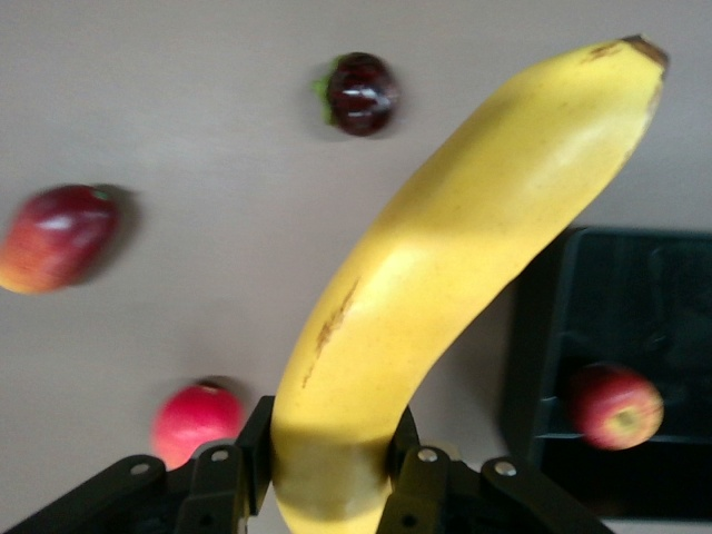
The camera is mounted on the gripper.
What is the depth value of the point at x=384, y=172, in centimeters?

38.1 centimeters, roughly.

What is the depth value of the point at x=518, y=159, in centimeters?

9.7 centimeters, roughly.

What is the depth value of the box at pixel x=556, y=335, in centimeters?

33.2 centimeters, roughly.

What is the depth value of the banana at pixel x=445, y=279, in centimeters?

10.4 centimeters, roughly.

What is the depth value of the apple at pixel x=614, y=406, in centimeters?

36.9 centimeters, roughly.

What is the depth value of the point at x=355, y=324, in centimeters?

10.8 centimeters, roughly.

